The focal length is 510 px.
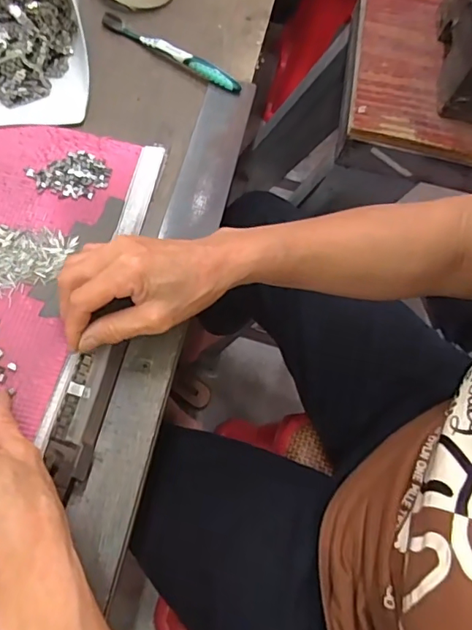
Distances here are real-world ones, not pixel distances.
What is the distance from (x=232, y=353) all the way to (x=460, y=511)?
2.696 feet

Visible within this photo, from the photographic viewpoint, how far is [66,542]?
290 mm

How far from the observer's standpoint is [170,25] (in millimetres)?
524

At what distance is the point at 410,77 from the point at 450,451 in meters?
0.456

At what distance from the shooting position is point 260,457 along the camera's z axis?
62.7 cm

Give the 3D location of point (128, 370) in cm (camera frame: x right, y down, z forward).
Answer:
(-8.6, 4.1, 39.5)

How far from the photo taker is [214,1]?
55.9 cm

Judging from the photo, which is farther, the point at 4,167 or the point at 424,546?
the point at 4,167

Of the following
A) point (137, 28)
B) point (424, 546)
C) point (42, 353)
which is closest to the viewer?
point (424, 546)

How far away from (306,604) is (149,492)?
0.558 feet

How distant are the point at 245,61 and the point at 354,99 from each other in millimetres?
139

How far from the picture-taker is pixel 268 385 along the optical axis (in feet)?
3.764

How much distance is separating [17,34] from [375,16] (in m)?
0.462

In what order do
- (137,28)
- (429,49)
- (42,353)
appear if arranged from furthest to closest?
1. (429,49)
2. (137,28)
3. (42,353)

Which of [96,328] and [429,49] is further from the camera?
[429,49]

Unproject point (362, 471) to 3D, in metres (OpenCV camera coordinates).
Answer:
(0.101, 0.129, 0.492)

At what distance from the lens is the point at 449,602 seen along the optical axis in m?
0.301

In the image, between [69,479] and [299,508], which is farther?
[299,508]

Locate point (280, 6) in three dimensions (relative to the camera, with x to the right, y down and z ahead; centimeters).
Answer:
(12.9, -92.2, 143.2)

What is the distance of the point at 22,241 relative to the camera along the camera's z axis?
39.8cm

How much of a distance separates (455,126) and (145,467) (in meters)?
0.495

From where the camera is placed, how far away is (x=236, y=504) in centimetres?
57.3

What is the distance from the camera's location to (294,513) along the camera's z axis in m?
0.575
